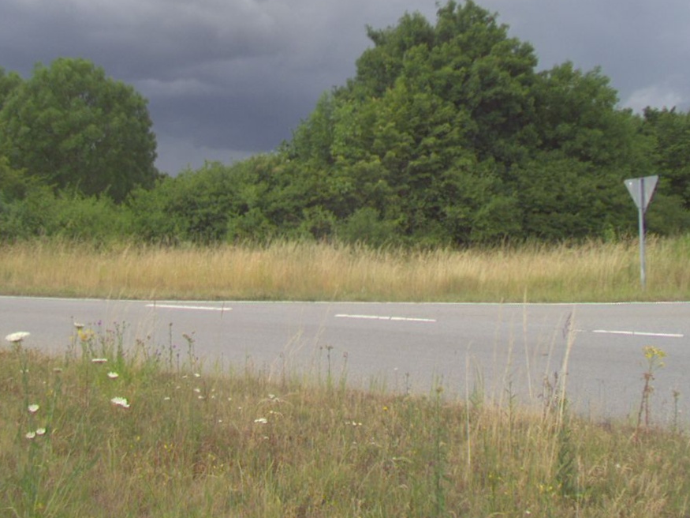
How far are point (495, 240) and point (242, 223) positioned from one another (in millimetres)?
8738

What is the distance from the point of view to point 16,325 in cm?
998

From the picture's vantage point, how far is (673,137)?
119ft

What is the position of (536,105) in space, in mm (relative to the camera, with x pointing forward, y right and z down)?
(32781, 7701, -6078)

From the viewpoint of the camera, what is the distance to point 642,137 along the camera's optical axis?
3517 cm

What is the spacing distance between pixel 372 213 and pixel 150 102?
12489 millimetres

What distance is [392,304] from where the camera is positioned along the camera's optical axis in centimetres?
1391

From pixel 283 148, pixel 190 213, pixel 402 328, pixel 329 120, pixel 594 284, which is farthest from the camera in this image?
pixel 283 148

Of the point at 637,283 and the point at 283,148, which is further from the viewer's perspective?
the point at 283,148

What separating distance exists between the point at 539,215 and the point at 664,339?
19.2 meters

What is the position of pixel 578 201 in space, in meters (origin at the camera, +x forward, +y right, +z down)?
(28.50, 8.03, -1.97)

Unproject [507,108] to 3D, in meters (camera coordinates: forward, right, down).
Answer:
(29.60, 5.93, -5.40)

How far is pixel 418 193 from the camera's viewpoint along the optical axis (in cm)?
2770

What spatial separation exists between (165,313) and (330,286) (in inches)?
207

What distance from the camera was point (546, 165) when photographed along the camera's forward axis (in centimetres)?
3030

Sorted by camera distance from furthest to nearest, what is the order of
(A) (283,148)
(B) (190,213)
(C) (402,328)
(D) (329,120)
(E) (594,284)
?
(A) (283,148) → (D) (329,120) → (B) (190,213) → (E) (594,284) → (C) (402,328)

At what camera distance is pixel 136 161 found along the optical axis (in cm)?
3345

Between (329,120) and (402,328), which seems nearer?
(402,328)

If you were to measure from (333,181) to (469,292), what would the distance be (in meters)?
11.7

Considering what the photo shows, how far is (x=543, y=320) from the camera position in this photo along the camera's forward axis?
11.6 m

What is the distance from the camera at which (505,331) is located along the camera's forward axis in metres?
10.3

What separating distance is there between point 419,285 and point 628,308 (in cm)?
441

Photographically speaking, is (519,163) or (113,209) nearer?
(113,209)
